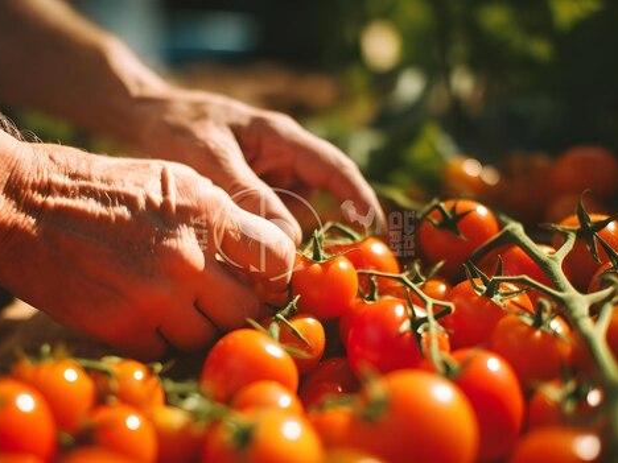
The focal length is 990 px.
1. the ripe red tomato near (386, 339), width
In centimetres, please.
Around 3.8cm across.
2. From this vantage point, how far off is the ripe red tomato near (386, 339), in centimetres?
The depth is 37.6cm.
